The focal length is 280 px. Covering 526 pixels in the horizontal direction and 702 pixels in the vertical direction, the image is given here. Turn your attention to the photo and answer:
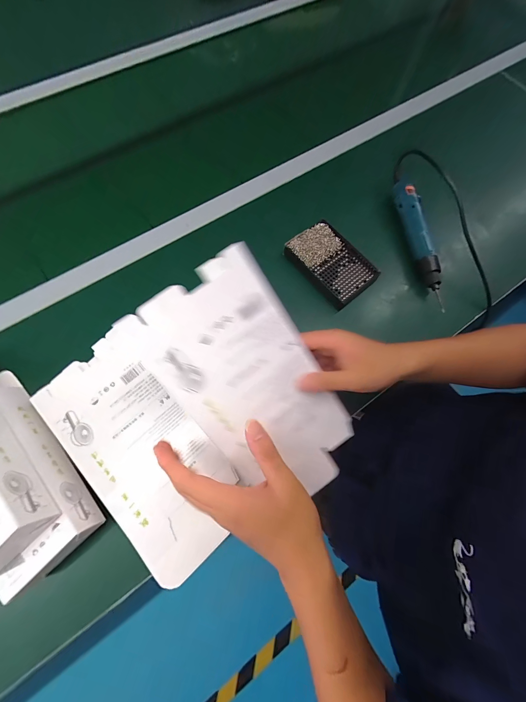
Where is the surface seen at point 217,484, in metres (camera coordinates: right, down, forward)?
(-0.039, 0.116, 0.243)

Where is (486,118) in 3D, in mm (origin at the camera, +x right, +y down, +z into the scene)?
(510, -529, 639)

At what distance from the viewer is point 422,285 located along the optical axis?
463 mm

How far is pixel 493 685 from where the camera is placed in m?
0.182

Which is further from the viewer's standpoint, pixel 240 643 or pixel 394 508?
pixel 240 643

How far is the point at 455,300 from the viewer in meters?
0.507

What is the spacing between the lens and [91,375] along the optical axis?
0.377 m

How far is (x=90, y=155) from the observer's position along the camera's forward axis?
0.664 meters

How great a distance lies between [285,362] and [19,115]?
78.4cm

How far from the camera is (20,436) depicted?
330mm

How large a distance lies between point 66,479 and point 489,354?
52.8 centimetres

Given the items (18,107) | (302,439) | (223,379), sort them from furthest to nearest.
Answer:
(18,107) → (302,439) → (223,379)

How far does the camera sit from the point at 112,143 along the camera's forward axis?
651 mm

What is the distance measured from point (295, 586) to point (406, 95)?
169.2 centimetres

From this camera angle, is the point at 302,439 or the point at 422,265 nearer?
the point at 302,439

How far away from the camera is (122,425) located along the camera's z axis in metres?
0.359

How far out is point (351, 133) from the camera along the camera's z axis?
1.959 ft

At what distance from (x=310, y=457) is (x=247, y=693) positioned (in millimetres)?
1039

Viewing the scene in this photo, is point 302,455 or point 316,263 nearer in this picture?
point 302,455

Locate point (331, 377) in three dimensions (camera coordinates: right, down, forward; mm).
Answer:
(75, 29, 304)

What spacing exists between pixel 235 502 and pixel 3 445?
0.267m

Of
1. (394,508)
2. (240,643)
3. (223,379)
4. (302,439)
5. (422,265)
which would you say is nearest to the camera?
(223,379)

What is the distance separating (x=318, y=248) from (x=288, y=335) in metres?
0.232
